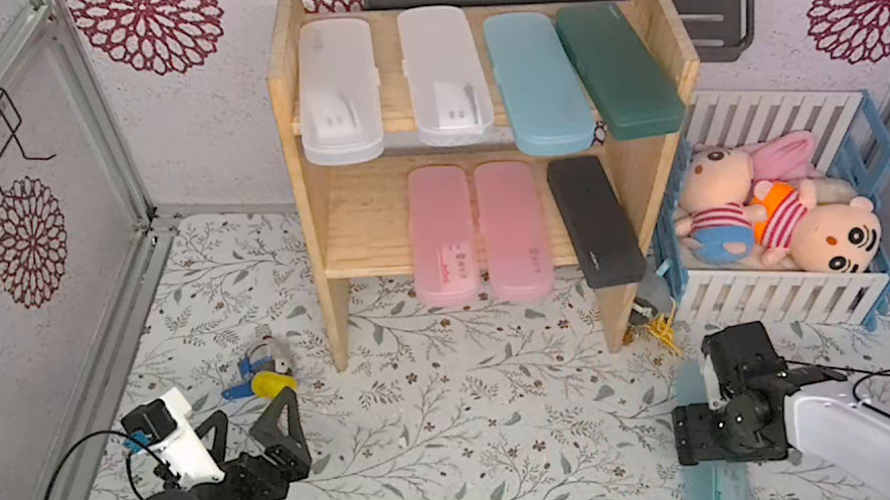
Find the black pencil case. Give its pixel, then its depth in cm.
(602, 239), 89.0 cm
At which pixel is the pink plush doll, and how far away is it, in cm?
(722, 212), 106.2 cm
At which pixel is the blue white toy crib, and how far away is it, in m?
(856, 148), 1.178 m
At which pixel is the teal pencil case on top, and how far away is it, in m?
(548, 106), 0.708 m
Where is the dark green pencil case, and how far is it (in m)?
(634, 99), 0.720 m
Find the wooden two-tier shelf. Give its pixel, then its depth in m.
(653, 9), 0.785 m
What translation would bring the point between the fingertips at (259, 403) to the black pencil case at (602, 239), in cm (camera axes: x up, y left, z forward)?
17.2, -37.1, 13.6
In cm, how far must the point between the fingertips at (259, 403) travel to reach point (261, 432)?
10.2
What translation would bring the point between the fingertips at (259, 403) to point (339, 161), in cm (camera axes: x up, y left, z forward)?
23.3, -9.2, -7.1
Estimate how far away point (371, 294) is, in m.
1.133
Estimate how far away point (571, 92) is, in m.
0.729
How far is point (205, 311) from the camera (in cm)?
110.9
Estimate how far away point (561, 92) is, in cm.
71.8
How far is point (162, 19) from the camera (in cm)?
102.1
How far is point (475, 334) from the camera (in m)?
1.084
